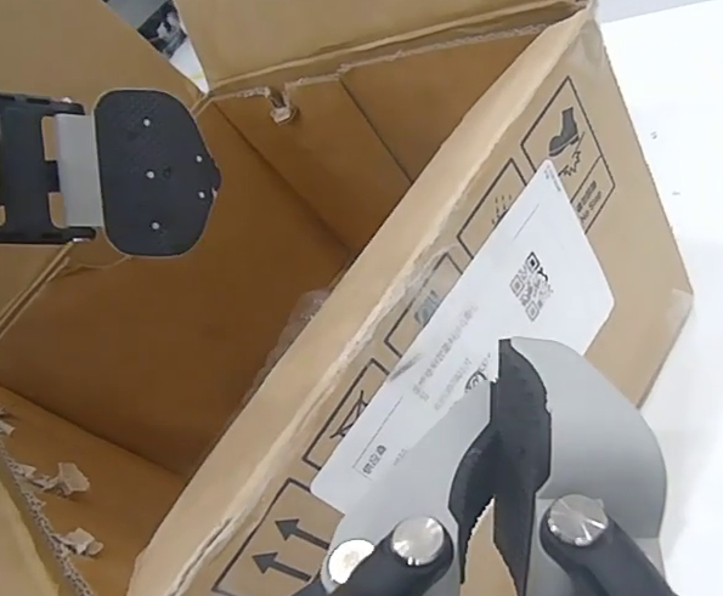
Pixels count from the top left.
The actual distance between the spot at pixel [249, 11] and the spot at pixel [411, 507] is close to 305 millimeters.
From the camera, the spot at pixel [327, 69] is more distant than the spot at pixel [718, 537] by 110 millimeters.
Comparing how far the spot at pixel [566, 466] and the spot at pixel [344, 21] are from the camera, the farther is the spot at pixel [344, 21].
